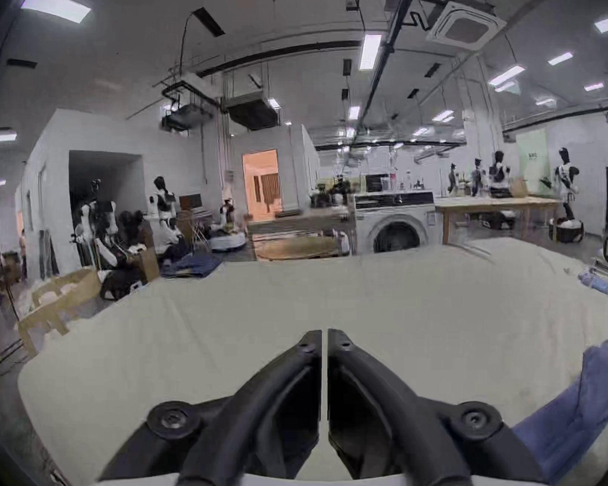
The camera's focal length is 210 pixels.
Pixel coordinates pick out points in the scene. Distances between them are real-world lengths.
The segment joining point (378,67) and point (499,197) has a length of 3.94 meters.
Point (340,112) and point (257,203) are 5.25 meters apart.
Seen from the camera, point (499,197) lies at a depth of 1.57 meters.
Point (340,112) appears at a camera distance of 7.85 meters.
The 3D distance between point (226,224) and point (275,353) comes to 3.64 meters.
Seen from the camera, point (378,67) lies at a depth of 3.47 meters.
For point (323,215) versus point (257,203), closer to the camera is point (323,215).
